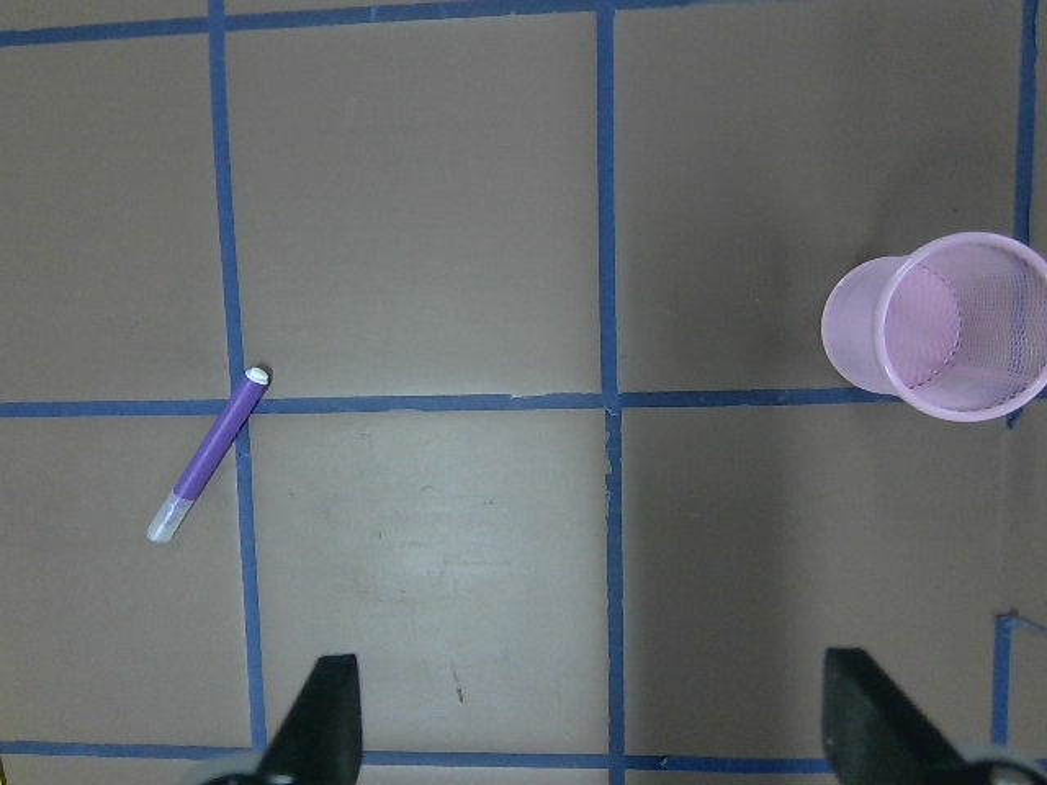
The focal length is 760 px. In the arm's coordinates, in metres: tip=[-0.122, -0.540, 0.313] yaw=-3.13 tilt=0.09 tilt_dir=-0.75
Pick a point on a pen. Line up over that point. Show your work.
Pen: at (252, 385)
Going straight down, the gripper lands at: (584, 458)
Gap right in the picture ≈ -0.206 m
Gap up in the picture ≈ 0.052 m
Picture right, in the arm's axes = (cos(yaw), sin(yaw)) = (cos(-3.13), sin(-3.13)) = (-1.000, -0.012)
Picture up, in the arm's axes = (-sin(yaw), cos(yaw)) = (0.012, -1.000)
Move = gap right × picture right + gap up × picture up = -0.206 × (-1.000, -0.012) + 0.052 × (0.012, -1.000) = (0.207, -0.050) m
Goal = tip + move = (-0.122, -0.540) + (0.207, -0.050) = (0.085, -0.590) m
Length of the move = √(0.207² + (-0.050)²) = 0.213 m
Lined up before the move (within 0.02 m)? 0.213 ≥ 0.02, so no
